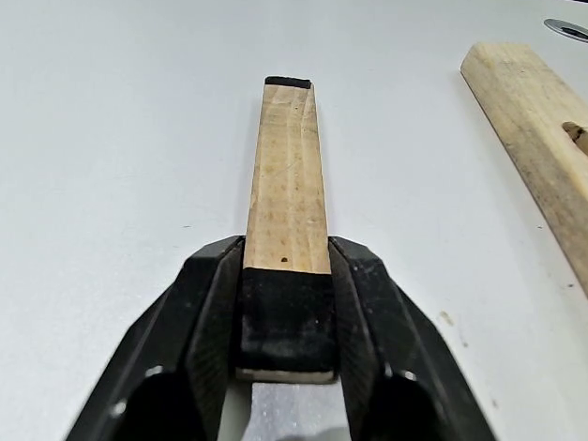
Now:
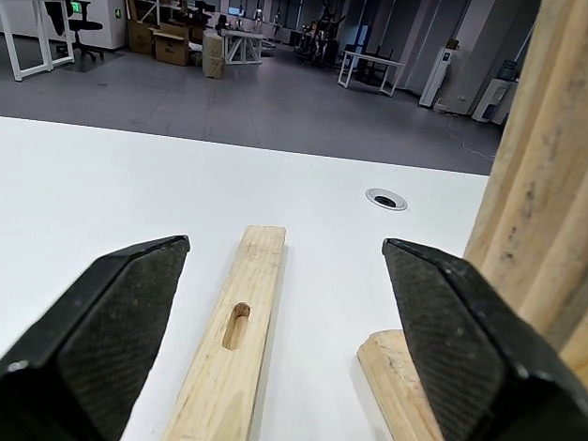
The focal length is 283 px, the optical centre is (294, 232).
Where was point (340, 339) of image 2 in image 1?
out of view
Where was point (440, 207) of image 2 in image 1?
out of view
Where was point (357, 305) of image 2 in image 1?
out of view
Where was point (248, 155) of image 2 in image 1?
out of view
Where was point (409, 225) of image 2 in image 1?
out of view
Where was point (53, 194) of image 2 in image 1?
out of view
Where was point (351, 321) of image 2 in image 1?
out of view
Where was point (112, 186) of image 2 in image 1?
out of view
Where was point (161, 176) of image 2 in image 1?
out of view
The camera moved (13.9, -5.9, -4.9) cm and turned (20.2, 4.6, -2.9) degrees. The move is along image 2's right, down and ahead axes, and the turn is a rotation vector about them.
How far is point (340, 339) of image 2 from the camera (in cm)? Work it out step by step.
Same point in image 1: out of view, so can't triangulate
Depth by eye ≈ 20.2 cm
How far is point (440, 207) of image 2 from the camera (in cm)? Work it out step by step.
Same point in image 1: out of view, so can't triangulate
Depth by eye ≈ 42.0 cm
